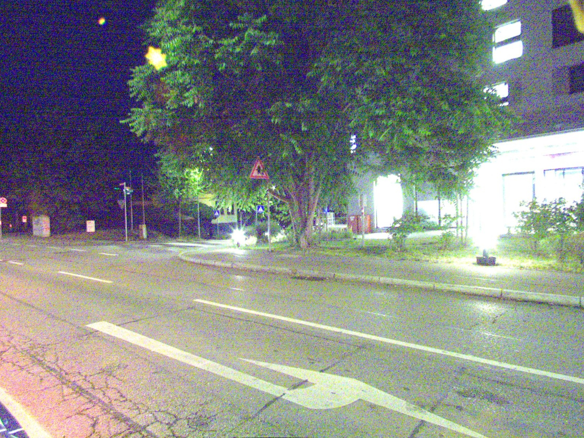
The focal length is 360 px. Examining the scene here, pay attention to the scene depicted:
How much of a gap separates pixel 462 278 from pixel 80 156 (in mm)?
31817

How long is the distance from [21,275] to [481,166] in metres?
13.6

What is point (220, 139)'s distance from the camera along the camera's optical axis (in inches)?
480

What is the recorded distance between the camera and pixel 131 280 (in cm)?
836

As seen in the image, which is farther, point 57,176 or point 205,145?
point 57,176

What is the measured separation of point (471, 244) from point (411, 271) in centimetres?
538

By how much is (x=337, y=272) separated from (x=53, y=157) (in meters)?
30.2

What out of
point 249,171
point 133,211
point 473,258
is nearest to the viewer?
point 473,258

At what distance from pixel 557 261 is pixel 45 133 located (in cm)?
3316

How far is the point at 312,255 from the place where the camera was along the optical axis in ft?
37.2

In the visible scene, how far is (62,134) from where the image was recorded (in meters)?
28.4

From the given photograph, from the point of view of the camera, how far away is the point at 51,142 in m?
28.3

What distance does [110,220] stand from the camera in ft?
143

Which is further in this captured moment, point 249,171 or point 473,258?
point 249,171

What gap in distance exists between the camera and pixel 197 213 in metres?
39.3

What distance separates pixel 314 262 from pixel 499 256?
5.05m

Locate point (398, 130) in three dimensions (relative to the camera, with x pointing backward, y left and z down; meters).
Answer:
(-8.48, -2.43, -1.97)

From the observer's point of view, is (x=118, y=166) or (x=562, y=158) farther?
(x=118, y=166)

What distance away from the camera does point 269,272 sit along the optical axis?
9501 mm

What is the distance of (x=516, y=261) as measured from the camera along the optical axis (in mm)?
9198

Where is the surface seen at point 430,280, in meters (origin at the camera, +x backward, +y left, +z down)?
(-7.37, -2.75, 1.19)

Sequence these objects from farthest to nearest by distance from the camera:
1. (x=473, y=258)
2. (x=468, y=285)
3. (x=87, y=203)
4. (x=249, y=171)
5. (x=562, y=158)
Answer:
(x=87, y=203) > (x=562, y=158) > (x=249, y=171) > (x=473, y=258) > (x=468, y=285)

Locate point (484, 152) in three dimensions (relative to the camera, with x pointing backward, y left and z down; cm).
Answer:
(-1198, -616, -208)
